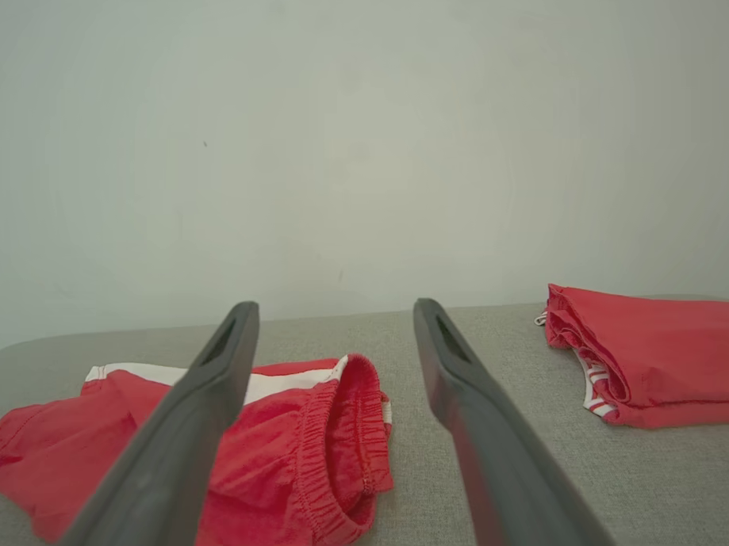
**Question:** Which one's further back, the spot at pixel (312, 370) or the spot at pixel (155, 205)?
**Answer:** the spot at pixel (155, 205)

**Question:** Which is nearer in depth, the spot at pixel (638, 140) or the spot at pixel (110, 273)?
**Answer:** the spot at pixel (638, 140)

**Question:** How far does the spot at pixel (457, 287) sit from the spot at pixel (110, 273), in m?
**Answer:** 0.663 m

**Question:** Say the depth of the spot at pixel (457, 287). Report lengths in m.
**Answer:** 0.664 m

